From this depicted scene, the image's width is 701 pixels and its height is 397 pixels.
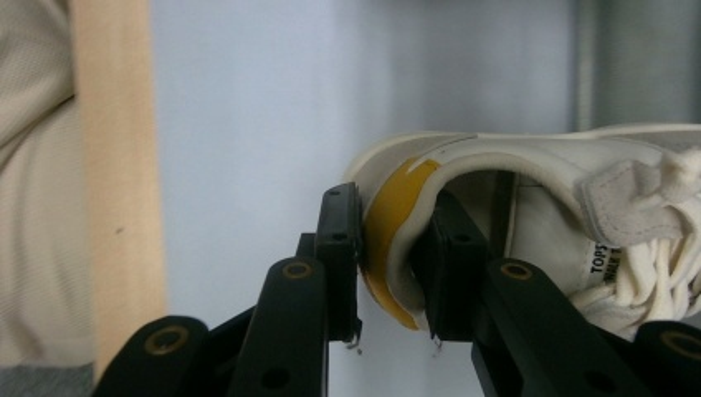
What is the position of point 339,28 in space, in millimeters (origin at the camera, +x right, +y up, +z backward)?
(-5, 84, -178)

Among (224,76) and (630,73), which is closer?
(224,76)

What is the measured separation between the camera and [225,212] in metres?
0.177

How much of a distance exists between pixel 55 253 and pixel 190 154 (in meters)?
0.138

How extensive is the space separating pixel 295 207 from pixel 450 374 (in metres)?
0.128

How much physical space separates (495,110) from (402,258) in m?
0.138

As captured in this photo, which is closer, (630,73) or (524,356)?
(524,356)

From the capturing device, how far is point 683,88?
20.5 centimetres

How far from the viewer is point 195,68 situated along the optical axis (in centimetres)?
17.0

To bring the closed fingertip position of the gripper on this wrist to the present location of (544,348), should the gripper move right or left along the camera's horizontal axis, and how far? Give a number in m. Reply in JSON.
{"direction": "right", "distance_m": 0.020}

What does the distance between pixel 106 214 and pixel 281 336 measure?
17.6 centimetres

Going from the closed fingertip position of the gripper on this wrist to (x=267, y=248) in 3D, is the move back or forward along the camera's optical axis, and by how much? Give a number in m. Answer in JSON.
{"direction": "forward", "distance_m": 0.069}

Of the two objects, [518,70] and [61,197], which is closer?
[518,70]

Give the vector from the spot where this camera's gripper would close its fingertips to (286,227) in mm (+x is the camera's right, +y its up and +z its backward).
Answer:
(-41, -8, -70)

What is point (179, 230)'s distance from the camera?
17.5 cm

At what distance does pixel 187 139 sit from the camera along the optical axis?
17.2 centimetres

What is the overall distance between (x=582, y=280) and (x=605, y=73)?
0.154 meters

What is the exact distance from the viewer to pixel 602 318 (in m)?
0.097

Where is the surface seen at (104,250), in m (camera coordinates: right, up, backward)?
(-0.129, -0.028, -0.188)

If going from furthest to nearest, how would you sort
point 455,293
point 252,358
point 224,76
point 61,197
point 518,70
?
point 61,197 → point 518,70 → point 224,76 → point 455,293 → point 252,358

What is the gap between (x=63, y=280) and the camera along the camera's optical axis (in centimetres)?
23.2

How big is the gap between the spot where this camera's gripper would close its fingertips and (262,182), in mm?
86

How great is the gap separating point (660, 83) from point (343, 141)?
0.606 feet

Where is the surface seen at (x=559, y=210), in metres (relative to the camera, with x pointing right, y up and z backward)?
(0.056, -0.003, -0.095)

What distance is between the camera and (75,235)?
22.9cm

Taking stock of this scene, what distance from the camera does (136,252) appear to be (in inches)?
7.42

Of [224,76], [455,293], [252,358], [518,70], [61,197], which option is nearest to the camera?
[252,358]
